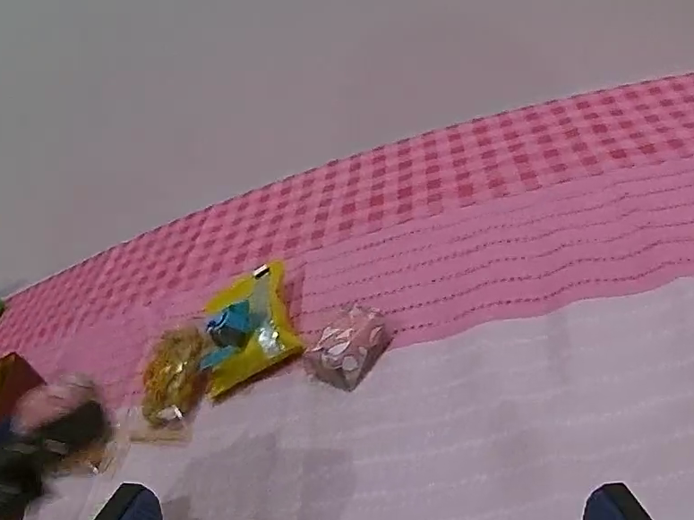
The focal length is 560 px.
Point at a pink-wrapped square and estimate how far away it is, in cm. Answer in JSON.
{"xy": [352, 338], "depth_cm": 31.4}
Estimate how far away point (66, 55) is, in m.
0.478
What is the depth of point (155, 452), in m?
0.341
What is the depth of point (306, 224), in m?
0.483
